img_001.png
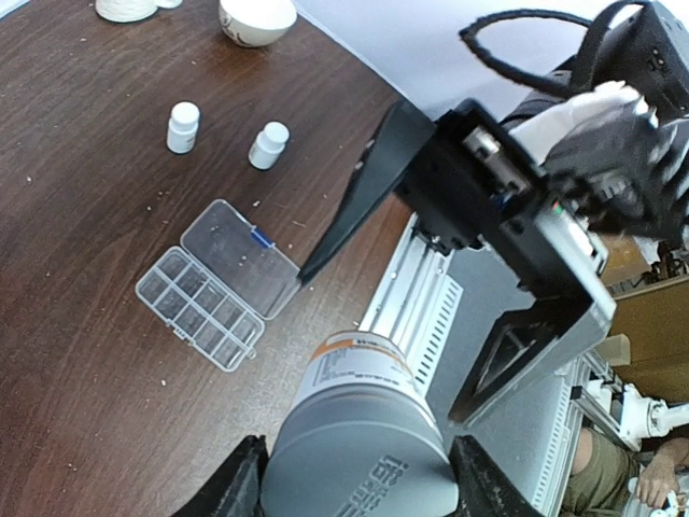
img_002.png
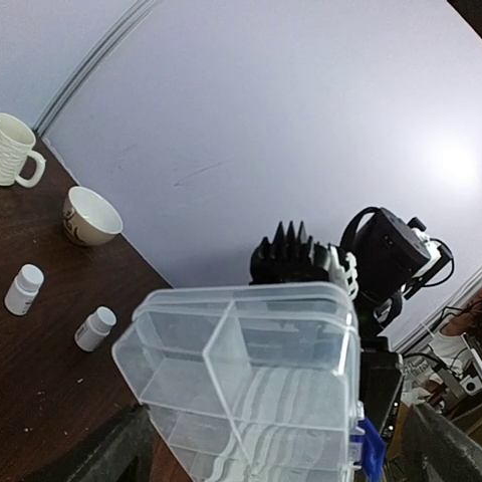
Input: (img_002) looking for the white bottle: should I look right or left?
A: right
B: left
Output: B
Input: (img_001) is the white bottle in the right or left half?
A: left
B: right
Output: A
